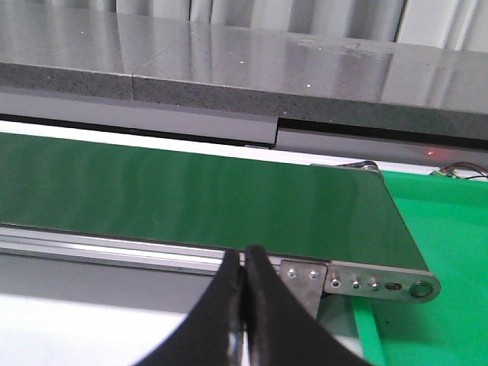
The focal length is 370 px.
Q1. Estimate the distance between the camera and the green tray near [450, 229]. Report lengths in millimetres. Number only.
A1. 443

Q2. What's the sideways correction so the jaws line up with the green tray near [450, 229] in millimetres?
A2. right 239

